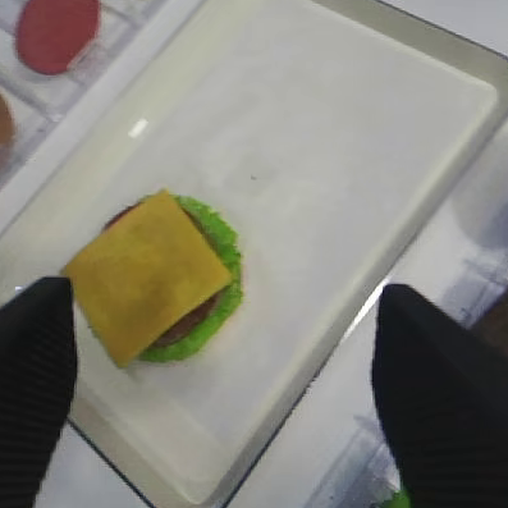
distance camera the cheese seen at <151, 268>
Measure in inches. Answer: 16.0 inches
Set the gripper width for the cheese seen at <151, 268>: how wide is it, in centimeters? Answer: 9.2 centimeters
